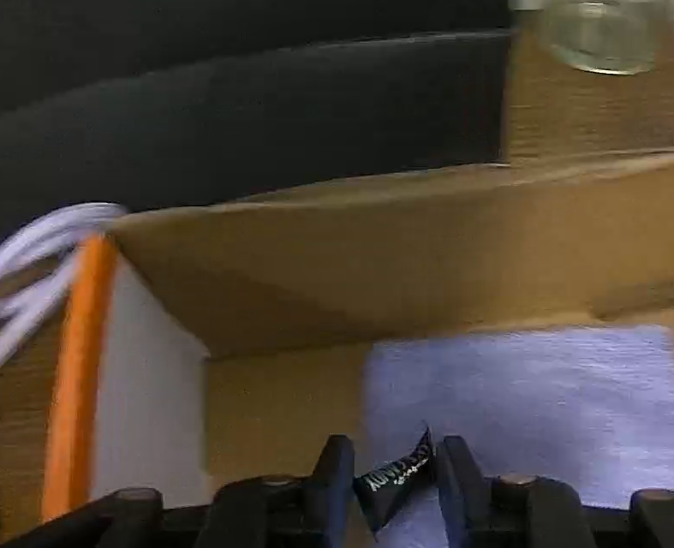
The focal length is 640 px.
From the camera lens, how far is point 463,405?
17.3 centimetres

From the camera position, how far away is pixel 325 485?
0.106 m

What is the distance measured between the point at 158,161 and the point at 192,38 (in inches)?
2.10

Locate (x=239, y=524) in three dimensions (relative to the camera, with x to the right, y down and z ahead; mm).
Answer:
(-14, 35, 85)

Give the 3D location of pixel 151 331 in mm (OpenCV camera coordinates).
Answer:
(-49, 15, 164)

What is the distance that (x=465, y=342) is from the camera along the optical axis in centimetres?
18.5

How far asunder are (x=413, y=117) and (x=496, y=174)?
0.073 meters

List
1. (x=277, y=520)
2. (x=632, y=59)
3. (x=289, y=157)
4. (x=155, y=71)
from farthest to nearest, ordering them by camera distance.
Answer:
(x=632, y=59) → (x=289, y=157) → (x=155, y=71) → (x=277, y=520)

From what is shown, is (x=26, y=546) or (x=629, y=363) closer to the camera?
(x=26, y=546)

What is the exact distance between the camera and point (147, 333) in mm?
161

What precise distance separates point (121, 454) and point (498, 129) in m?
0.164

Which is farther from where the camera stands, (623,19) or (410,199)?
(623,19)

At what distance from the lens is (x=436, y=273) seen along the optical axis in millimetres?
172

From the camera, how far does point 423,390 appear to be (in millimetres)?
178

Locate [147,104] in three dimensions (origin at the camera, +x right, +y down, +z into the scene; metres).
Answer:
(-0.065, -0.058, 0.206)

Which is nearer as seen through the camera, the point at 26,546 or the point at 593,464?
the point at 26,546

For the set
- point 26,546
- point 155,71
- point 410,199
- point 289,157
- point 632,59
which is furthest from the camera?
point 632,59

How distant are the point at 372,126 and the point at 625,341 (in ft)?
0.364

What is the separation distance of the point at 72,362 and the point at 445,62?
0.472ft

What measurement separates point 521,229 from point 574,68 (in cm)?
14.6

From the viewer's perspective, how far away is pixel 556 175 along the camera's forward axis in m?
0.147

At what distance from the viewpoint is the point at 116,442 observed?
0.135 metres

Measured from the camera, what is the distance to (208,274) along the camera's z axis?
6.55 inches
